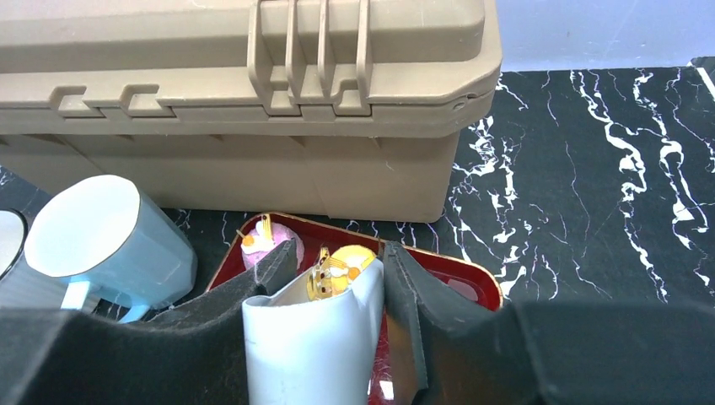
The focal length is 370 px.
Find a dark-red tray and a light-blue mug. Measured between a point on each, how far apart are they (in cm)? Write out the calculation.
Dark-red tray: at (465, 276), depth ≈ 31.0 cm
Light-blue mug: at (105, 242), depth ≈ 24.7 cm
Difference across the image ≈ 26.6 cm
Depth difference = 31.0 − 24.7 = 6.3 cm
Total distance = √(difference across the image² + depth difference²) = √(26.6² + 6.3²) = 27.3 cm
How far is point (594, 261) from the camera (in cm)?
30.9
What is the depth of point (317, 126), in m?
0.207
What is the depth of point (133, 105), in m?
0.214
